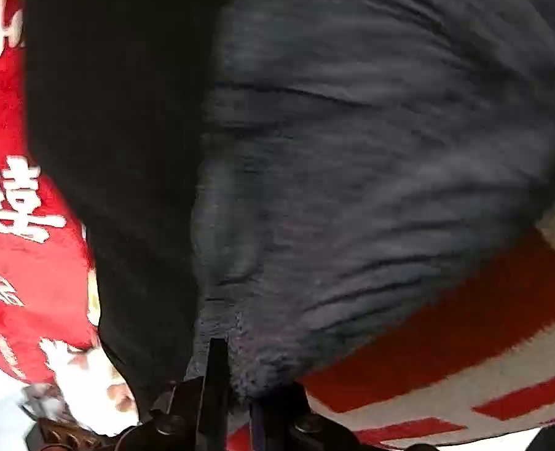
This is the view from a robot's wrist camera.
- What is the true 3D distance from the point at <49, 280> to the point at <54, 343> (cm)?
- about 50.6 centimetres
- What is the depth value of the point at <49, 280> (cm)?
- about 68.5 centimetres
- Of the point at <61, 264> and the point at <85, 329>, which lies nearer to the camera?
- the point at <61, 264>
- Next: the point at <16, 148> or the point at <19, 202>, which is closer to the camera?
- the point at <16, 148>
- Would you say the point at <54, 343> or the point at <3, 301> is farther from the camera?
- the point at <54, 343>
